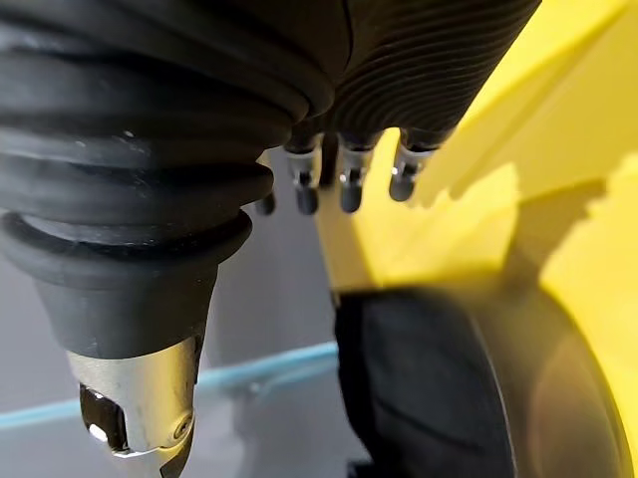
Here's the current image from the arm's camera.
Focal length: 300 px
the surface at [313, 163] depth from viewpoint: 14.6 cm
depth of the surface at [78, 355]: 6.2 cm
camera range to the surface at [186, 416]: 7.9 cm
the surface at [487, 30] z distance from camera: 6.8 cm
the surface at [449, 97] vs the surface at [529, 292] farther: the surface at [529, 292]
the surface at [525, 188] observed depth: 16.5 cm
